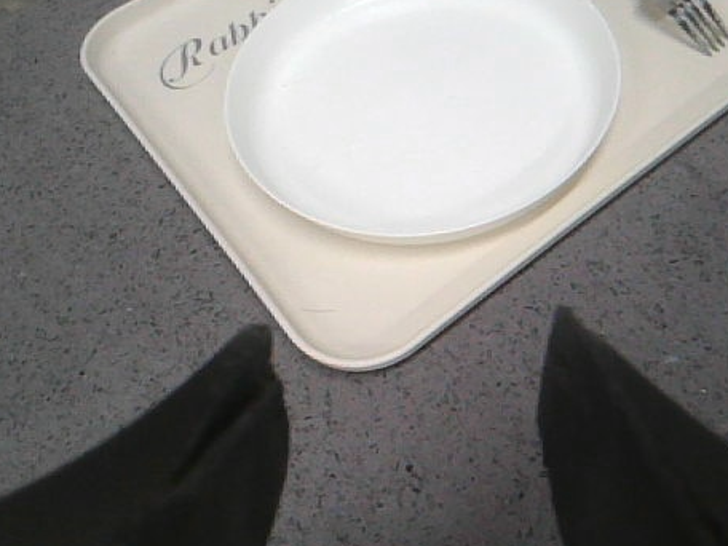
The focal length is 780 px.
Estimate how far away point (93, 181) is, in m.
0.373
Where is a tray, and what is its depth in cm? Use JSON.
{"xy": [356, 304], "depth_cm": 31.6}
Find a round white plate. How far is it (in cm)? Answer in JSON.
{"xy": [423, 91], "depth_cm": 37.8}
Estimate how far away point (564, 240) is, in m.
0.322
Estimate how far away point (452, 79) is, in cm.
38.0
